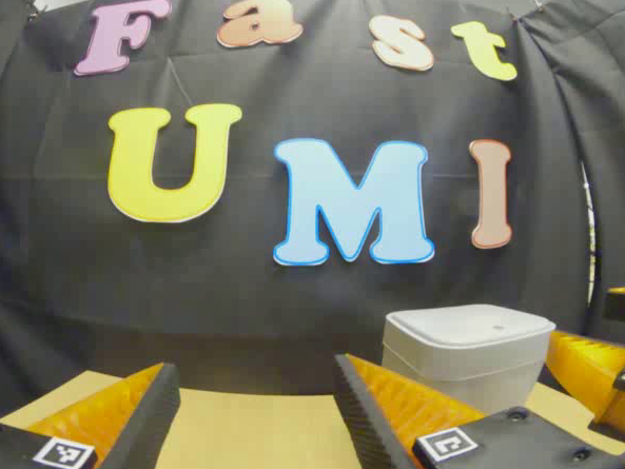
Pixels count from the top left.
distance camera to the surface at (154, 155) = 0.742 meters
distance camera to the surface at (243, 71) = 0.796 meters
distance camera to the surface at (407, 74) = 0.884 meters
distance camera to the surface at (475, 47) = 0.937 meters
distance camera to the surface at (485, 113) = 0.929 meters
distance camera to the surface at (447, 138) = 0.895 meters
